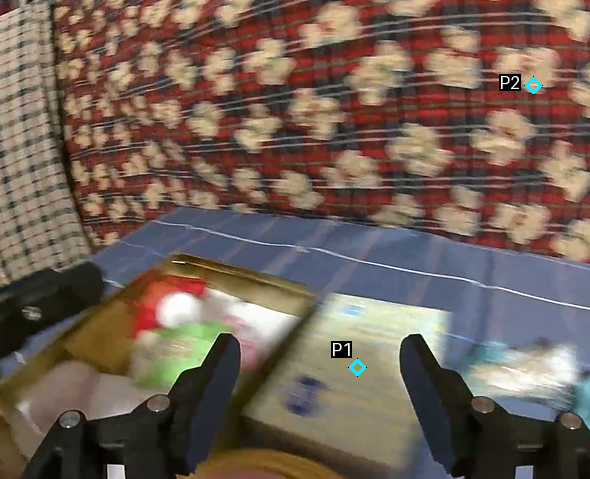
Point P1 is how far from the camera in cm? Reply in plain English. Approximately 17.9 centimeters.
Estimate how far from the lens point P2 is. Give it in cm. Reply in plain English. Approximately 25.8 centimeters.
